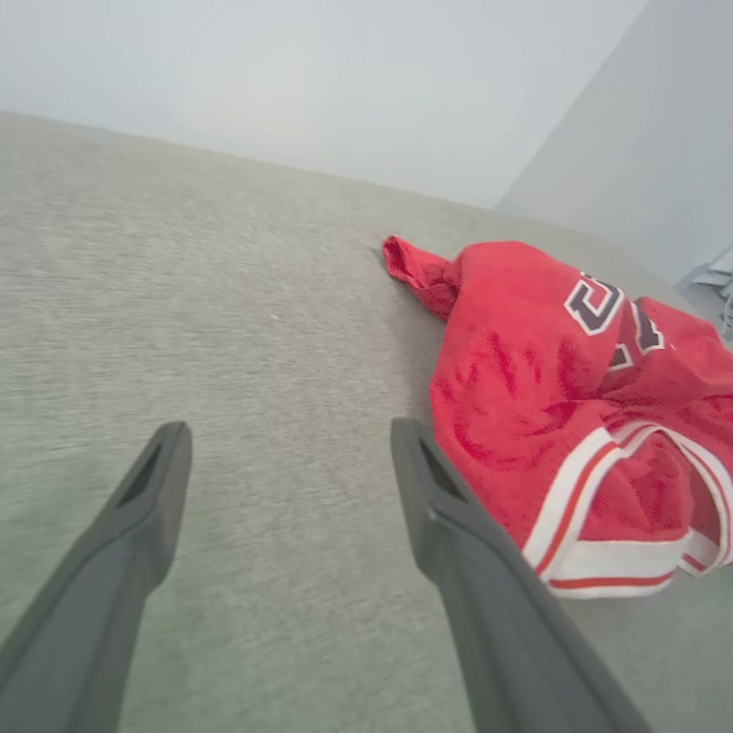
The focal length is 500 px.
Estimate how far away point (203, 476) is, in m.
0.151
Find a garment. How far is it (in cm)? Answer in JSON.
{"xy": [611, 507], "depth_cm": 17.9}
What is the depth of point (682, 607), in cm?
20.2
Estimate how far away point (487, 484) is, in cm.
17.9
